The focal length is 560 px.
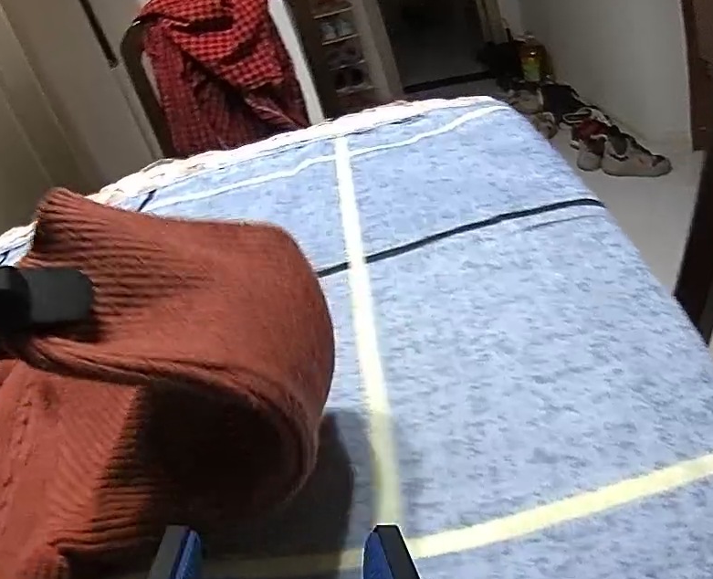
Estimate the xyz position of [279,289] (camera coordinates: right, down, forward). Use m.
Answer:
(-0.022, 0.000, 0.163)

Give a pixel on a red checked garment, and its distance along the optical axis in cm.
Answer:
[228,54], 99.1 cm

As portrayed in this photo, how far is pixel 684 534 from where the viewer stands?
12.2 cm

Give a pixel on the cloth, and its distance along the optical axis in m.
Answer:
[539,373], 0.185 m

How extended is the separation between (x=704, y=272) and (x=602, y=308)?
9.66 inches

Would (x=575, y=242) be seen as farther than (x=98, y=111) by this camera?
No

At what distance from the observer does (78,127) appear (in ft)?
3.41

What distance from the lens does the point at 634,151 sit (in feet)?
6.19

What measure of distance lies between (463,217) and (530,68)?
2.87 m

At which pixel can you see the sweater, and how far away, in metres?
[27, 465], 0.200 metres

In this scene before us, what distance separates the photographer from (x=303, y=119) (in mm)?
1099

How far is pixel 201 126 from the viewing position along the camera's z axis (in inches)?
42.08

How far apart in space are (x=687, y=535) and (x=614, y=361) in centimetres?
7.0

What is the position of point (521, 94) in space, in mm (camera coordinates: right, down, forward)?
(844, -1005, 2652)

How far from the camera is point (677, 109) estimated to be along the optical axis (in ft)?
6.25

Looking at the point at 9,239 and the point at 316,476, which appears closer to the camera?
the point at 316,476

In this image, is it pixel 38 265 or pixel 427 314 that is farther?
pixel 427 314

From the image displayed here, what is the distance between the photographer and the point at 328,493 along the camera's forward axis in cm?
16.9

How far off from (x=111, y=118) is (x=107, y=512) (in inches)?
49.58

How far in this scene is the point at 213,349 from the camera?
13.6 centimetres
